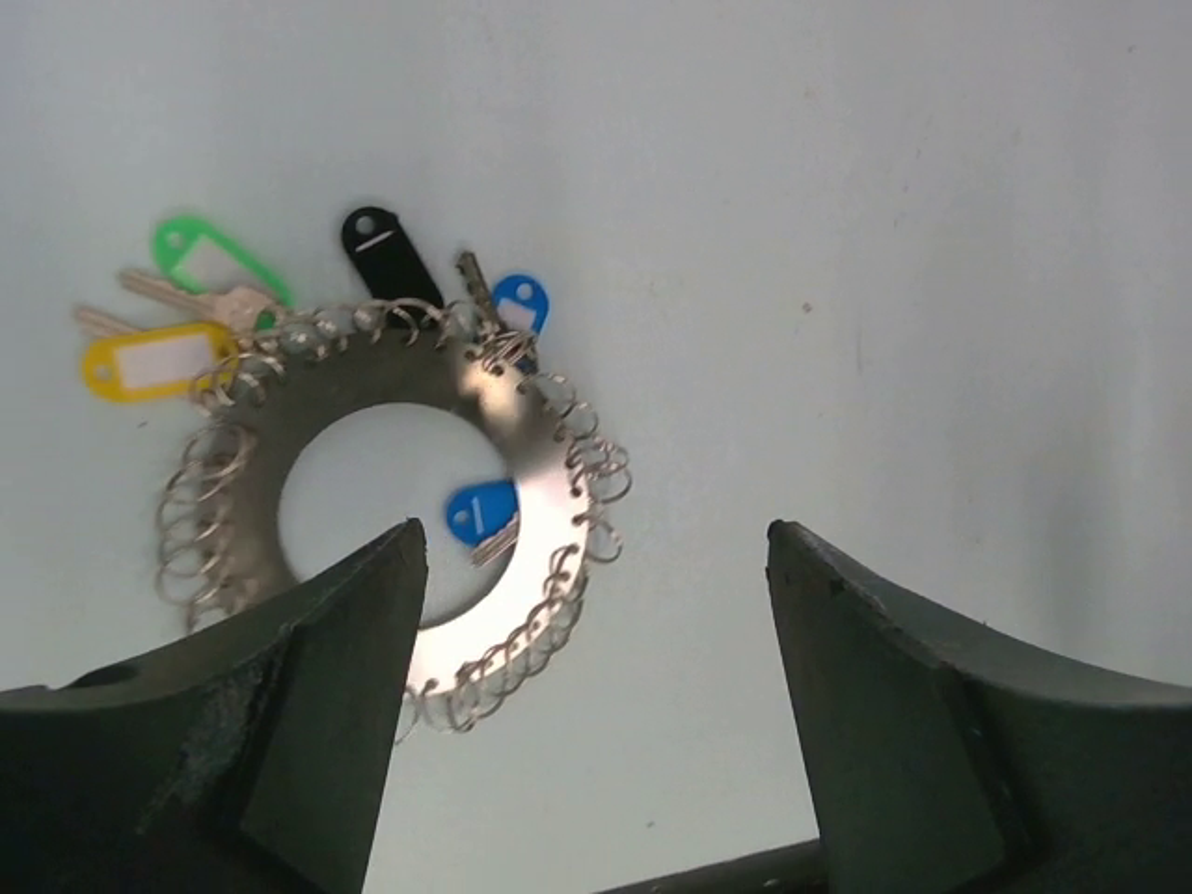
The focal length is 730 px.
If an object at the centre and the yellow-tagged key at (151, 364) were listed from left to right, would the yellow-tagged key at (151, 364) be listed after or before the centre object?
Before.

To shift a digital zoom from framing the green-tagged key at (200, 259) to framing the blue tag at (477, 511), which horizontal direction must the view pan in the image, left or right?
Right.

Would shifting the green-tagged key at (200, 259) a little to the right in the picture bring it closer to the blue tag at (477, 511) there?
Yes.

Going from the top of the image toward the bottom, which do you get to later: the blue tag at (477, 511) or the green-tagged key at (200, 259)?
The blue tag.

